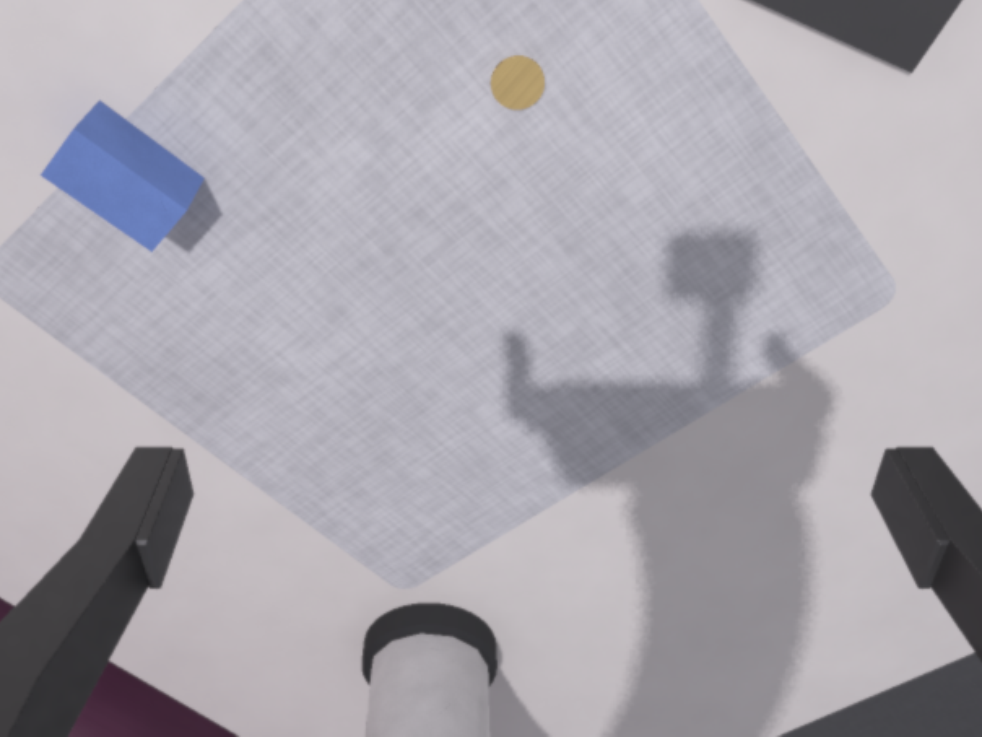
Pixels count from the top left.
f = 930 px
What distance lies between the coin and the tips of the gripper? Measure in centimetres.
29.2 cm
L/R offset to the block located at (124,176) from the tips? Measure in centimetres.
15.7 cm to the left
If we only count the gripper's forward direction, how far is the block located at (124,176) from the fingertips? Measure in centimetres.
25.9 cm
